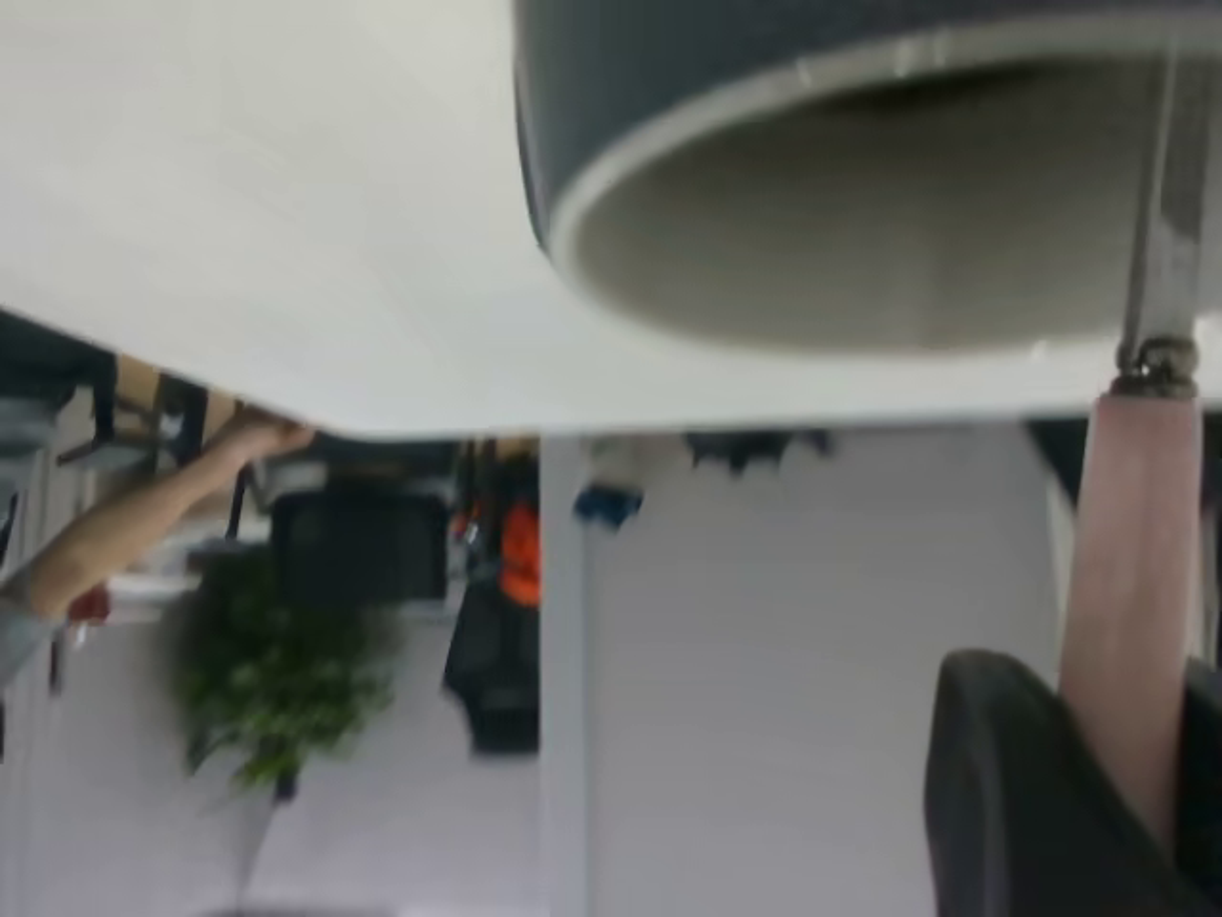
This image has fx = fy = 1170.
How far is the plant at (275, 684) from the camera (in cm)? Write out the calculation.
True size ≈ 68.4 cm
Edges: (174, 628), (361, 731)
Size in pixels = √((361 - 174)² + (731 - 628)²) = 213 px
Depth = focal length · true size / size in pixels = 1170 · 68.4 / 213 = 375.7 cm
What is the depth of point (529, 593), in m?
3.109
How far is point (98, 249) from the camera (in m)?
0.376
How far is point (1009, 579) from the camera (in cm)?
136.6
